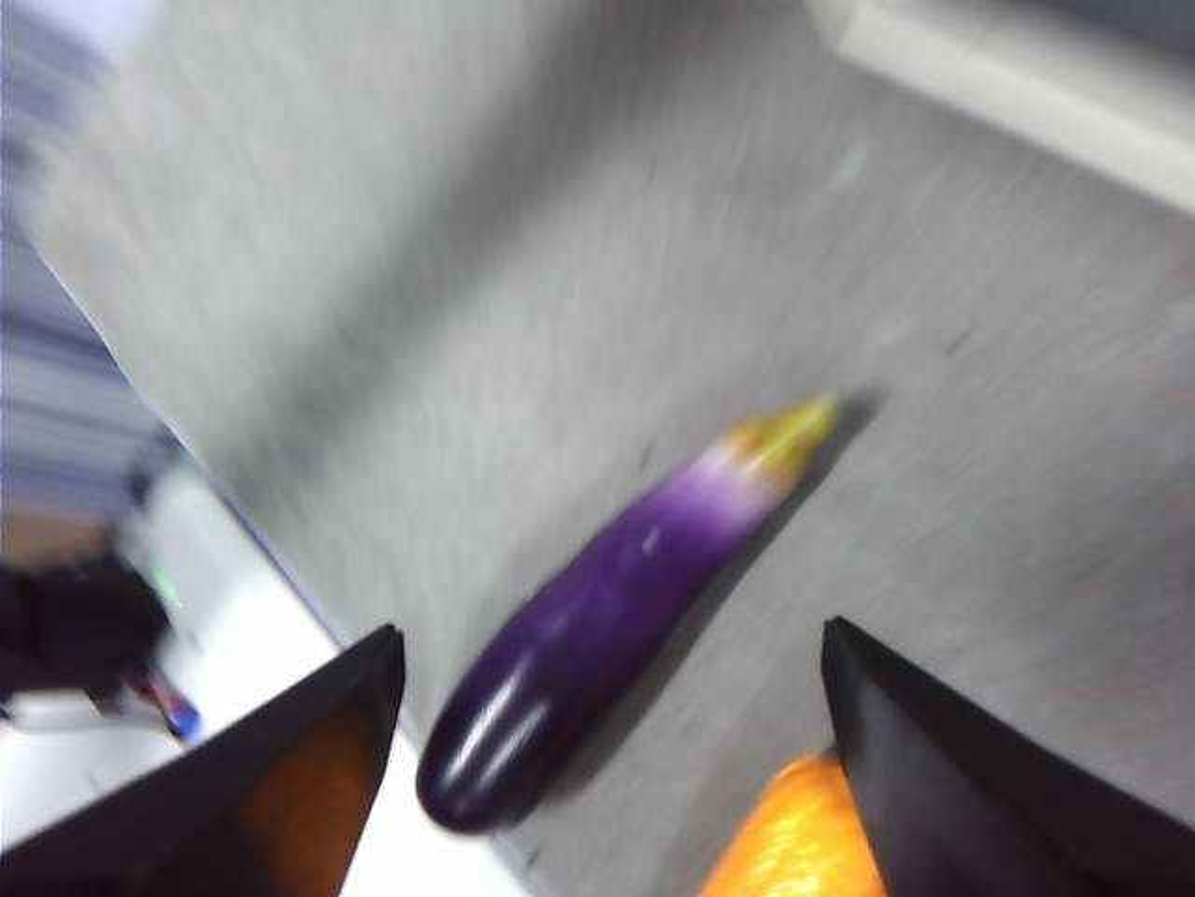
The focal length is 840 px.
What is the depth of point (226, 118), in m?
0.483
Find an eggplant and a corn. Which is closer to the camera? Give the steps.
Eggplant: at (598, 606), depth ≈ 29.3 cm
Corn: at (794, 843), depth ≈ 23.4 cm
Comparison: 23.4 < 29.3
Closer to the camera: corn
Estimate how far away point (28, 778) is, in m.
0.460
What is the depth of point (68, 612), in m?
0.398
